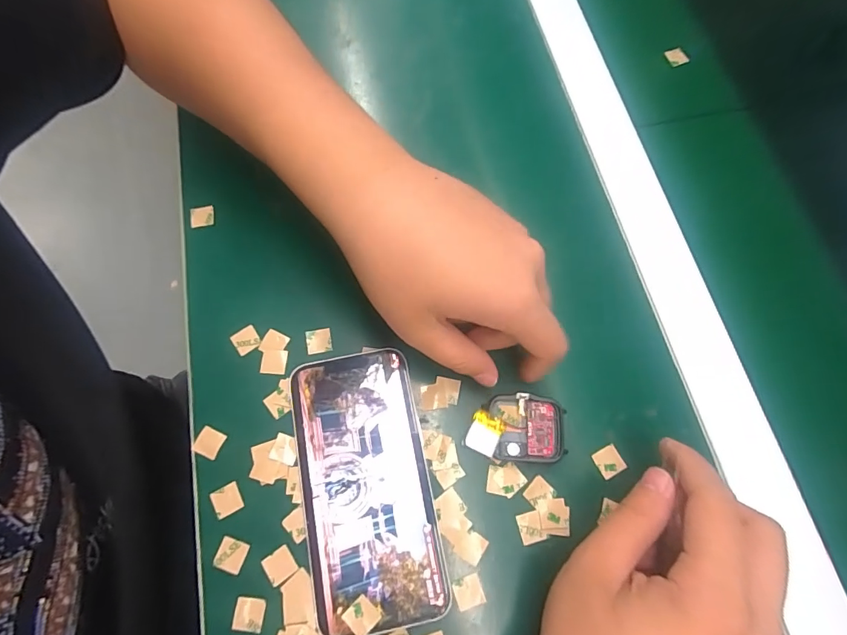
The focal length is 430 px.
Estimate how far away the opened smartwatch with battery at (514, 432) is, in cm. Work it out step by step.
Edges: (464, 438), (563, 437)
True span ≈ 5.7 cm
Span in pixels = √((563 - 464)² + (438 - 437)²) = 99 px
Distance from the camera = focal length × true span / span in pixels = 430 × 5.7 / 99 = 24.8 cm
